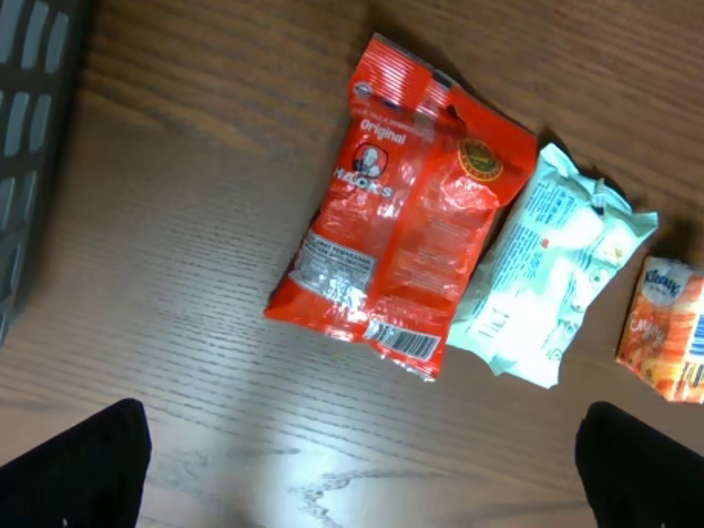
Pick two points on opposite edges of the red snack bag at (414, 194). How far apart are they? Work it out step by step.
Real span ~ 14.9 cm
Edge pixels: (359, 339), (457, 86)
Span in the image = sqrt((457 - 359)**2 + (339 - 86)**2) = 271 px
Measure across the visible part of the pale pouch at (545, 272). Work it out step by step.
Real span ~ 12.7 cm
Edge pixels: (488, 361), (603, 182)
Span in the image = sqrt((603 - 488)**2 + (361 - 182)**2) = 213 px
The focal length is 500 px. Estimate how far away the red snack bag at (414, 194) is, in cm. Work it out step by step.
Depth = focal length * real span / span in the image = 500 * 14.9 / 271 = 27.5 cm
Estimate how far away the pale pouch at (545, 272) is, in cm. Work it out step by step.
Depth = focal length * real span / span in the image = 500 * 12.7 / 213 = 29.8 cm
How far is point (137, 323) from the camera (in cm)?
30.3
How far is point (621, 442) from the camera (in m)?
0.080
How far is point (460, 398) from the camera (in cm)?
33.1
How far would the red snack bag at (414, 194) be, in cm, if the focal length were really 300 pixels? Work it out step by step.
Depth = focal length * real span / span in the image = 300 * 14.9 / 271 = 16.5 cm
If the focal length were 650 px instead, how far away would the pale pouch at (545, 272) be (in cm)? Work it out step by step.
Depth = focal length * real span / span in the image = 650 * 12.7 / 213 = 38.8 cm
